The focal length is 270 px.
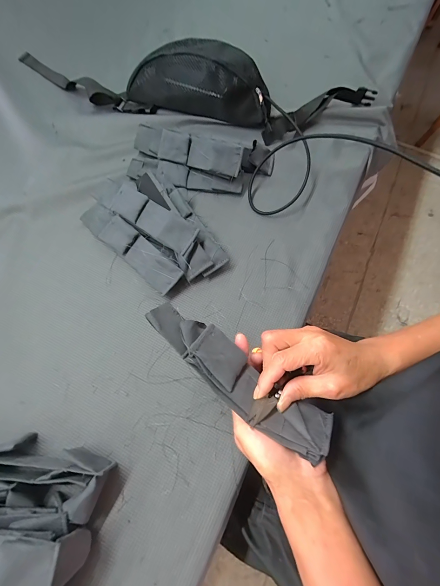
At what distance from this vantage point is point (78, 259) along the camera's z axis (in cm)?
42.1

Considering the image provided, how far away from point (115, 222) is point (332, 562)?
453 millimetres

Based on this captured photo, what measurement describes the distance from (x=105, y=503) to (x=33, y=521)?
0.068m

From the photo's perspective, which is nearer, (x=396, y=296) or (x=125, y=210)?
(x=125, y=210)

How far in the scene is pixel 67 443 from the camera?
1.062 ft

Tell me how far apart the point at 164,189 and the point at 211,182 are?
0.087 m

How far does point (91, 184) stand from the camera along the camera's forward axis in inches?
18.30

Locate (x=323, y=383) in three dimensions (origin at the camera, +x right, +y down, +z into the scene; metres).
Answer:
(0.092, 0.081, 0.241)

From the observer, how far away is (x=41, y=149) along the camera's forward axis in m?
0.502

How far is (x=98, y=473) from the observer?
0.276 meters

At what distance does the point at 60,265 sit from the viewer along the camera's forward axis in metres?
0.418

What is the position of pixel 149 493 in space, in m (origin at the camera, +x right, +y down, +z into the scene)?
(-0.081, 0.231, 0.310)

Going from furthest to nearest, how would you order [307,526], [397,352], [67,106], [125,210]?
1. [67,106]
2. [125,210]
3. [397,352]
4. [307,526]

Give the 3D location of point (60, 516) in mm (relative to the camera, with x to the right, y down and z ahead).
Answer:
(-156, 220, 265)

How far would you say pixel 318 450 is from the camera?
0.222 meters

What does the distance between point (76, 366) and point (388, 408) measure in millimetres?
358

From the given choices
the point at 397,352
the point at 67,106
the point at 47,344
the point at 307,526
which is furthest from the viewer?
the point at 67,106

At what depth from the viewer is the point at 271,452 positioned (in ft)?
0.736

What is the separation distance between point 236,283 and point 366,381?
22.2 centimetres

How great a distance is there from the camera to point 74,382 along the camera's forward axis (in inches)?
13.77

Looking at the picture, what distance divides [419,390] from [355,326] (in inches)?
47.09

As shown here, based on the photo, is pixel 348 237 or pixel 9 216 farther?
pixel 348 237

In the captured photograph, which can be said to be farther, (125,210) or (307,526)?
(125,210)
